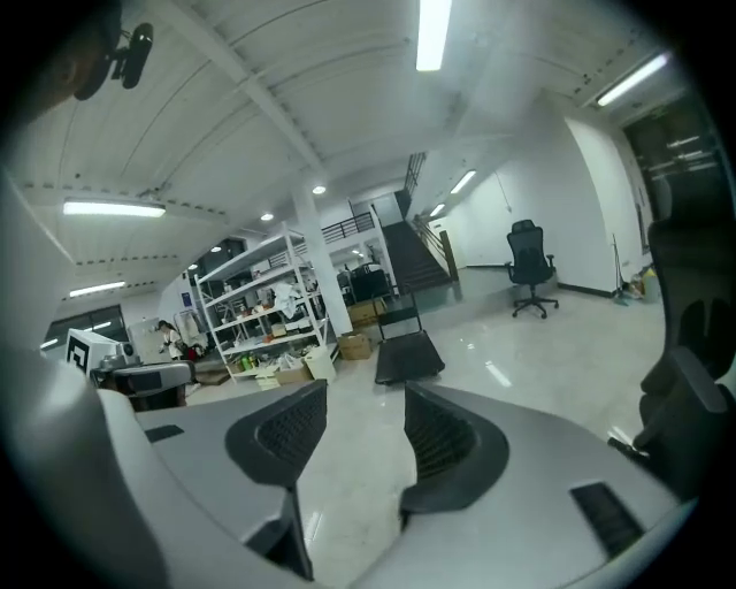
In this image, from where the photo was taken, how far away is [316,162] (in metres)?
1.979

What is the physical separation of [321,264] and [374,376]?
1652mm

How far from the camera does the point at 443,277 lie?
14.217 feet

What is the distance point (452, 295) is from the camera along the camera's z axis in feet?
9.758

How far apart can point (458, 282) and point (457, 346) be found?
98.47 inches

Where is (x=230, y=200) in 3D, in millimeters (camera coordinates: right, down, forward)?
(-2181, -1627, 2205)

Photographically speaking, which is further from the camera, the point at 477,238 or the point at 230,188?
the point at 477,238

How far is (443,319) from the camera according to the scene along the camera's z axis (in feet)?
8.126

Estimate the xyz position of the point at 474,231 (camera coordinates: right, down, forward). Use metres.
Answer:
(3.295, -2.034, 4.487)

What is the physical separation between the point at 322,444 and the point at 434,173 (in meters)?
4.787

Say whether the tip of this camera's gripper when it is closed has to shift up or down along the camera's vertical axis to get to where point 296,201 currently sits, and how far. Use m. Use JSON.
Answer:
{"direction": "up", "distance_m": 1.528}

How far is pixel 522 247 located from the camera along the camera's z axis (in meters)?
1.904

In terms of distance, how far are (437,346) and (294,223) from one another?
9.112 meters

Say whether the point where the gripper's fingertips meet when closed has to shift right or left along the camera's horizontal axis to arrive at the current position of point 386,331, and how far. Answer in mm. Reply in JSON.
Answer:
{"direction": "right", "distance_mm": 363}

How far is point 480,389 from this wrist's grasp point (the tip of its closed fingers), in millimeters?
1512

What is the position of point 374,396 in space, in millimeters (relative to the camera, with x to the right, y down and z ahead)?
(98, 904, 1508)

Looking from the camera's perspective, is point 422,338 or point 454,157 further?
point 454,157

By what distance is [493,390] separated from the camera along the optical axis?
1050mm

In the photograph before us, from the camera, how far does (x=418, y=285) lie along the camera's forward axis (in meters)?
4.447

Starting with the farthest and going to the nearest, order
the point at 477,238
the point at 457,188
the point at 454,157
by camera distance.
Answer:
the point at 477,238 > the point at 457,188 > the point at 454,157

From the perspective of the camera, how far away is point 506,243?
3.242m

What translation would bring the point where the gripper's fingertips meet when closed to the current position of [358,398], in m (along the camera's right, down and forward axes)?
(-0.047, 0.895, 1.435)

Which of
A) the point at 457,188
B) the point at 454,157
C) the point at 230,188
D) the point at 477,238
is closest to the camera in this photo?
the point at 230,188

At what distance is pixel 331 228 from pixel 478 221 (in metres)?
6.902

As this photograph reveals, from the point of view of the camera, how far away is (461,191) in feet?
14.005

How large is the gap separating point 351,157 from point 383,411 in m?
3.150

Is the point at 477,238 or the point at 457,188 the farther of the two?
the point at 477,238
